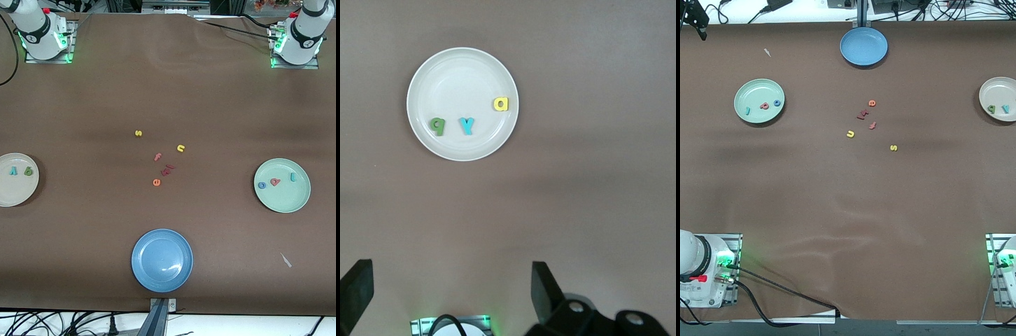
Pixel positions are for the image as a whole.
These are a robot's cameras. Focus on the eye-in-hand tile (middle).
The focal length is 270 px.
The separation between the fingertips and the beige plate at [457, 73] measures 38.9 cm.
